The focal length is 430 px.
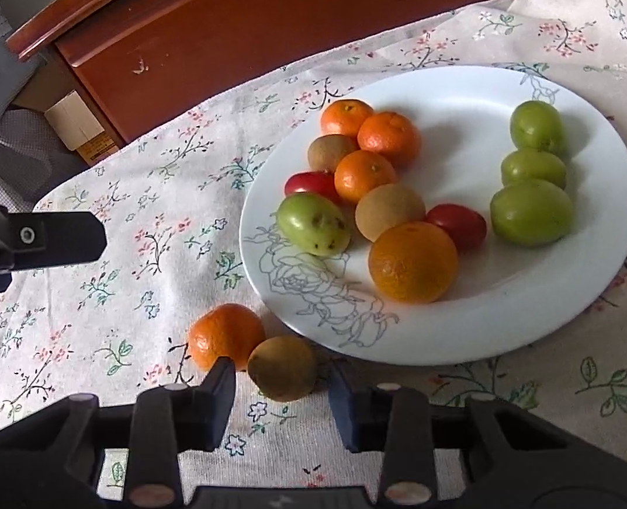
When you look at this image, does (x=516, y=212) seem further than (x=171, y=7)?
No

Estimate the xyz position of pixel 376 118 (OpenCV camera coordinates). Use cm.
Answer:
(3.4, -7.2, 22.1)

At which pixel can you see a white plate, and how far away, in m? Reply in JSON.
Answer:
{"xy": [460, 95], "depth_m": 0.248}

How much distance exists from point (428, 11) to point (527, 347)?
293 millimetres

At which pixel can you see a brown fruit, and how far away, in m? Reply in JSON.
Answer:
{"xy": [281, 369], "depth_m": 0.139}

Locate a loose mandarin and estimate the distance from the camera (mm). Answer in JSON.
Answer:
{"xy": [223, 334], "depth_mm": 173}

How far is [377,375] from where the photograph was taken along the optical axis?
6.40 inches

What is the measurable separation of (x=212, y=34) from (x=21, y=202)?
368 mm

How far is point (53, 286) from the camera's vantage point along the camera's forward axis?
0.299m

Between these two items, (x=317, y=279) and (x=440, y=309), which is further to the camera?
(x=317, y=279)

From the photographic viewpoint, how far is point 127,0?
286mm

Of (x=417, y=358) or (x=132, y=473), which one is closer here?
(x=132, y=473)

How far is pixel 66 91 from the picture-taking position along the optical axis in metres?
0.549

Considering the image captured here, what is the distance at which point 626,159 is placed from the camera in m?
0.164

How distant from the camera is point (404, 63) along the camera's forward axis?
31.3cm

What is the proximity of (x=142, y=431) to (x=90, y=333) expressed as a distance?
0.677 feet

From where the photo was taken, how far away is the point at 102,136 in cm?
52.8

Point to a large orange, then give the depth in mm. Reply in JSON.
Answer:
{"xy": [413, 261], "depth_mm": 159}

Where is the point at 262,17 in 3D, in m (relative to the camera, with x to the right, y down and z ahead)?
(-0.038, -0.194, 0.316)

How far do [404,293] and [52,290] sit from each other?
275 mm

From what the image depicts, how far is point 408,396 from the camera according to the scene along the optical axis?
3.59 inches
